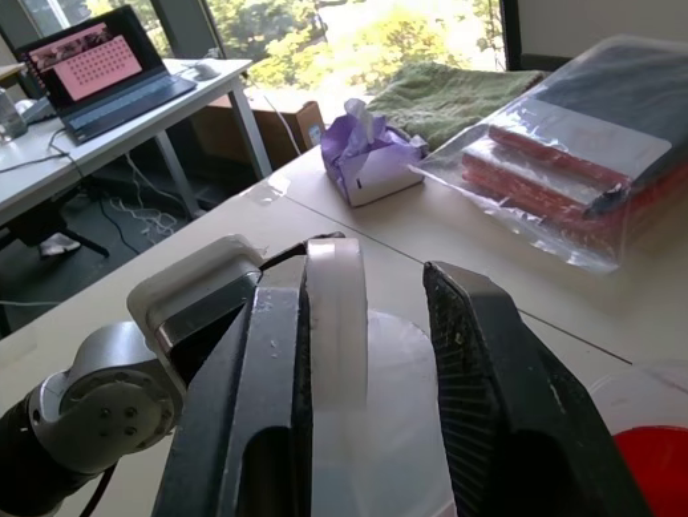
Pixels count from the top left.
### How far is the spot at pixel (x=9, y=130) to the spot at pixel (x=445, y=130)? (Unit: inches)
About 47.1 in.

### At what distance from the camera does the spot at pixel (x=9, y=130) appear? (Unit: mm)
About 1297 mm.

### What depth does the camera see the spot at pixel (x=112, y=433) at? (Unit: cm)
About 24.5 cm.

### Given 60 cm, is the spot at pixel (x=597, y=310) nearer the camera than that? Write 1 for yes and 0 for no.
1

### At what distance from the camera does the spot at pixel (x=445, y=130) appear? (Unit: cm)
About 62.9 cm.

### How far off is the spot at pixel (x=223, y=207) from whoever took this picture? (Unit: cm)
About 69.4 cm.

